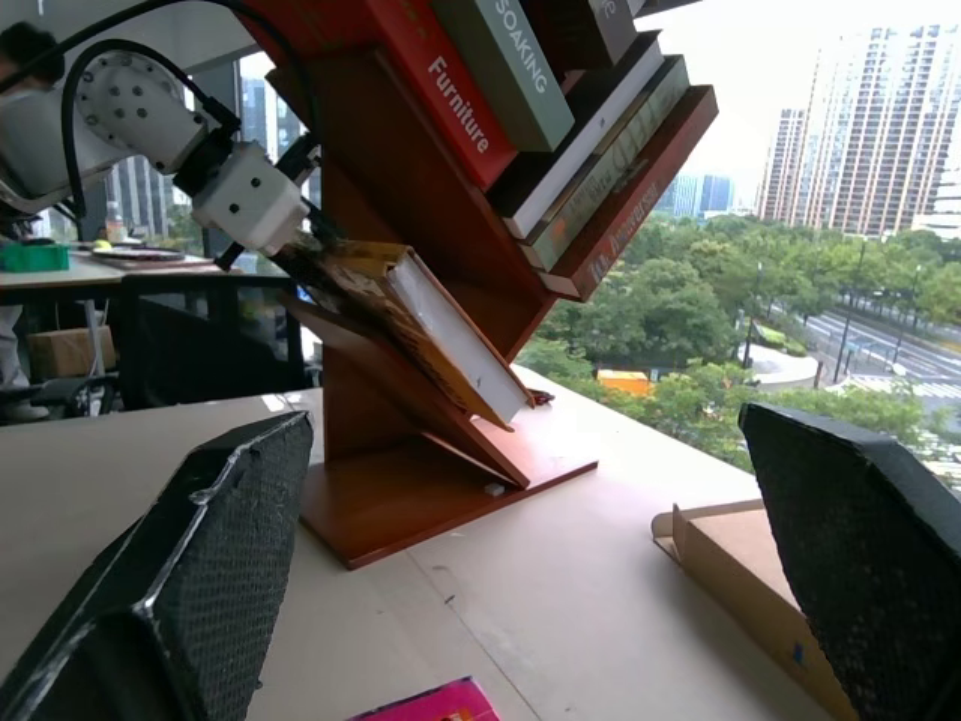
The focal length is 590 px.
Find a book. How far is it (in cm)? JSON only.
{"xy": [491, 33], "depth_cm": 33.0}
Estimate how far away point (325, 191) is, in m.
0.477
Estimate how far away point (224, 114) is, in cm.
39.4
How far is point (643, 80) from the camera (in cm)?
41.8
